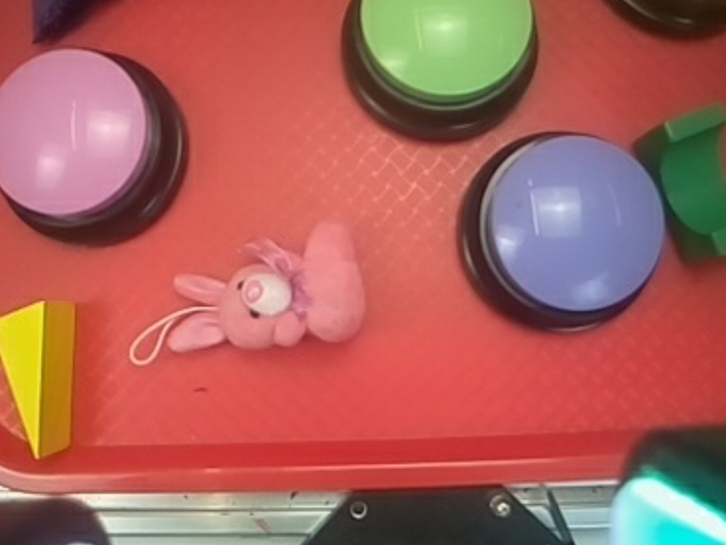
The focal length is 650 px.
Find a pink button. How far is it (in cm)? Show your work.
Location: (67, 119)
Opposite edges: (68, 50), (68, 215)
Apparent size = 215 - 50 = 165 px
Physical size ≈ 6.8 cm
Distance = focal length · physical size / apparent size = 650 · 6.8 / 165 = 26.8 cm
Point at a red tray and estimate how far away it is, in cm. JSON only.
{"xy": [447, 394], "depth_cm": 29.3}
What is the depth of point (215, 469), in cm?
27.8
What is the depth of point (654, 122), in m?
0.30
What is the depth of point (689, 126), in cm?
26.8
